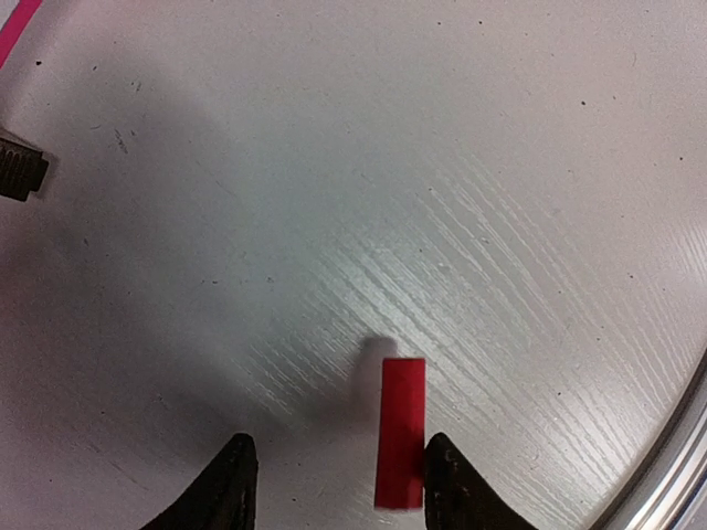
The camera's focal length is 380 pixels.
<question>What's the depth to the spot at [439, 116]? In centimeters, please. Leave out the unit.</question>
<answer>10.3</answer>
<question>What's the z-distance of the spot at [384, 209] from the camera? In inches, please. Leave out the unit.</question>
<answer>4.0</answer>
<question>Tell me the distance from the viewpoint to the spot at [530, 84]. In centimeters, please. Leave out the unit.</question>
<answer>10.9</answer>
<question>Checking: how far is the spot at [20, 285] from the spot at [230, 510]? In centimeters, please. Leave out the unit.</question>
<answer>8.7</answer>
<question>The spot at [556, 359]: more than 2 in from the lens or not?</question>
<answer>yes</answer>
